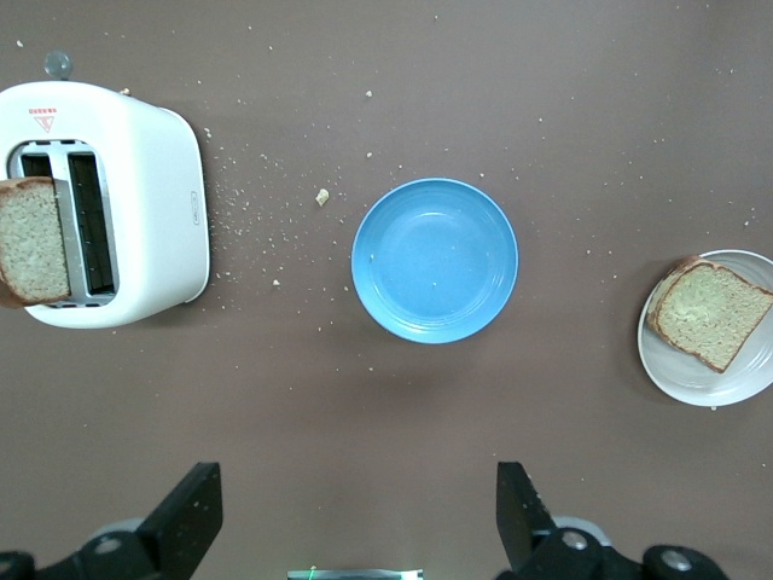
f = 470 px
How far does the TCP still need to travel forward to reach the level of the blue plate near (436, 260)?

0.418 metres

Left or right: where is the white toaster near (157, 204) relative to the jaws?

Left

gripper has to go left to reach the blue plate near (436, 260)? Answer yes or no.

No

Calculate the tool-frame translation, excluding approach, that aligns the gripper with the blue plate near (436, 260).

Right: 0.066 metres, then up: 0.068 metres

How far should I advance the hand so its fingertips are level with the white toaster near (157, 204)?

0.298 metres

